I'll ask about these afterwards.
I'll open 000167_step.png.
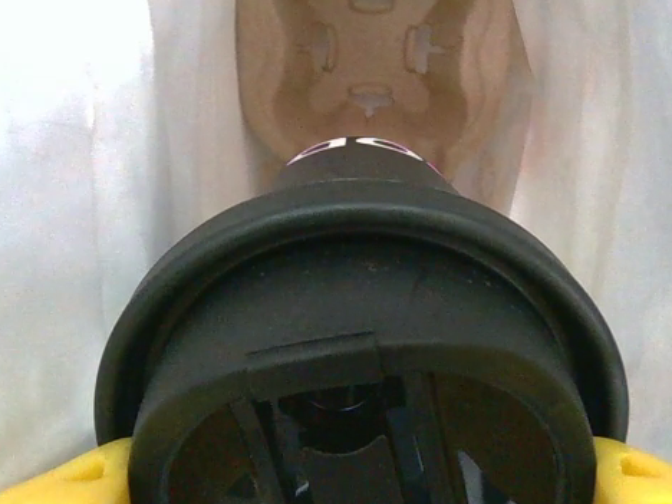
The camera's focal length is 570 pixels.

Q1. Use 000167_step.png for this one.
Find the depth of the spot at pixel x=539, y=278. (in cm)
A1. About 8 cm

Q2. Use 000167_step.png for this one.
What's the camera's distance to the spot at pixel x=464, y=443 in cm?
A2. About 8 cm

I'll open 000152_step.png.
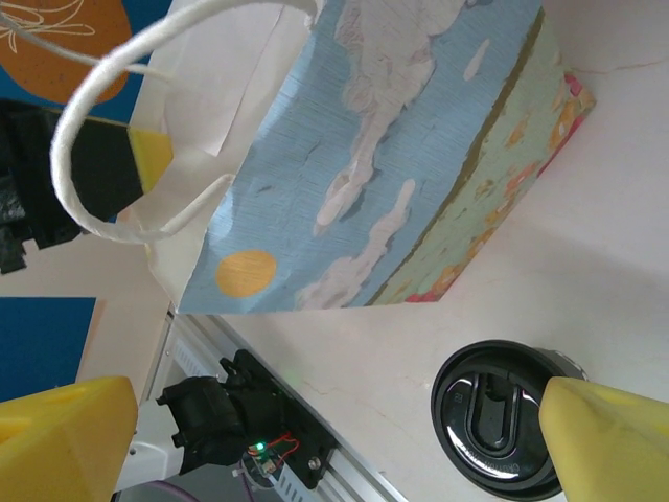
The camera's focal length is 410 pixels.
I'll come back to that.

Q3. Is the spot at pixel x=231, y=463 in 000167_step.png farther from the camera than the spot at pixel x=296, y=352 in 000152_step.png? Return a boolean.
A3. False

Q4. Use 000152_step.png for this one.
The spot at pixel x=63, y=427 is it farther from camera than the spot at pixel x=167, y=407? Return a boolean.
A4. False

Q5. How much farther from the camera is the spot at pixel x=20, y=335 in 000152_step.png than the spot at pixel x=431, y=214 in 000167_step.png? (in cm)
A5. 50 cm

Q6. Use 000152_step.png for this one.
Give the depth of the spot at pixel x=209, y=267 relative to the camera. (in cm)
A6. About 17 cm

